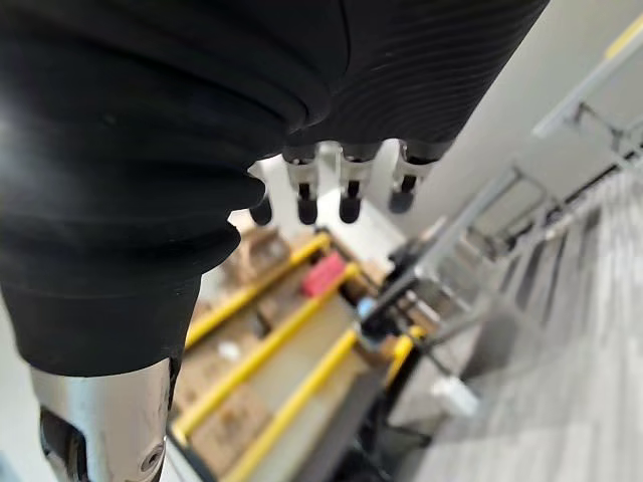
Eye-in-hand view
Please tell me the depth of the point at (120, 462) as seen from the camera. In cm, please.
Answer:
About 6.9 cm.
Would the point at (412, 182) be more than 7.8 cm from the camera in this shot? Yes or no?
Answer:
Yes.
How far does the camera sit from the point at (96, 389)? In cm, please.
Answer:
About 6.1 cm.
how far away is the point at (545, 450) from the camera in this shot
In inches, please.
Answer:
About 38.8 in.
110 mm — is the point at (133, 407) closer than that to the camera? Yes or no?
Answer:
Yes.
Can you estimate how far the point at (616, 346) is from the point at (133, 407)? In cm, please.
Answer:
About 144.2 cm.
